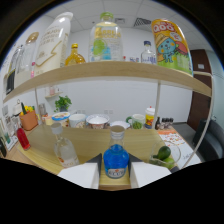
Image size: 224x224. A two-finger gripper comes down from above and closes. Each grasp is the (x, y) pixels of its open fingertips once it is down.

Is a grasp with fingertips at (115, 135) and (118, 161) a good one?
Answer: Yes

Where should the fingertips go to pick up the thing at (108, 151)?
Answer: [[102, 158], [132, 140]]

